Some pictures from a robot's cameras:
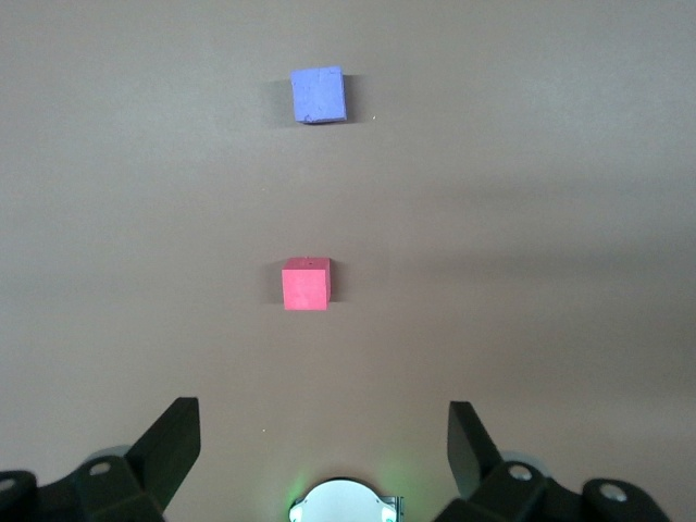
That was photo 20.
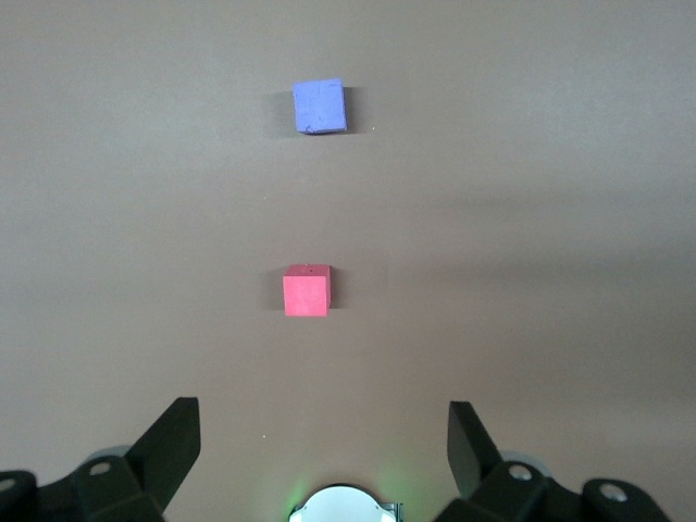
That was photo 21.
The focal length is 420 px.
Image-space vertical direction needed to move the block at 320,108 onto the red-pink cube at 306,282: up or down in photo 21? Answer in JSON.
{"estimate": "down"}

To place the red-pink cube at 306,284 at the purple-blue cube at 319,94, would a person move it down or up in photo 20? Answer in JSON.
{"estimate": "up"}

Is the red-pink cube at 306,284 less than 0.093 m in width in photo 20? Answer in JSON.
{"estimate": true}

